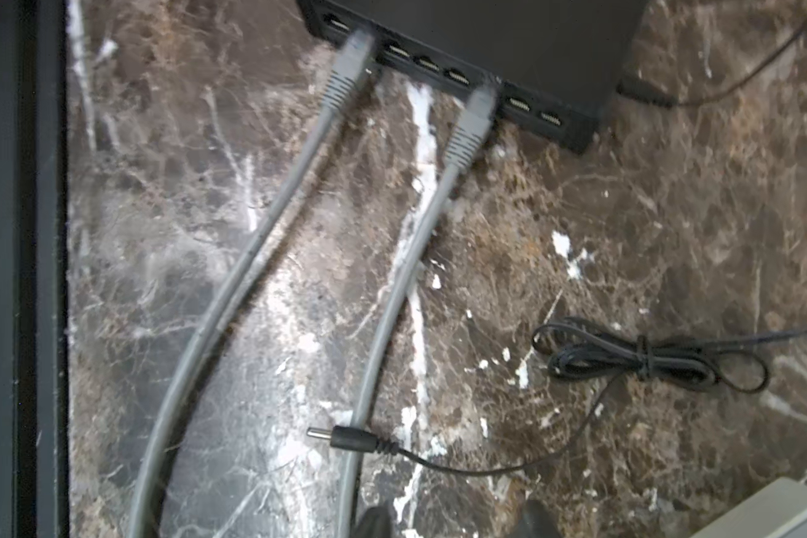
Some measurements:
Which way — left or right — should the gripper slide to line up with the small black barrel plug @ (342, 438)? left
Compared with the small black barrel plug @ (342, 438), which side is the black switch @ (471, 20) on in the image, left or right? right
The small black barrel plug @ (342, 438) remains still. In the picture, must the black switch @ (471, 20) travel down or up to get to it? down
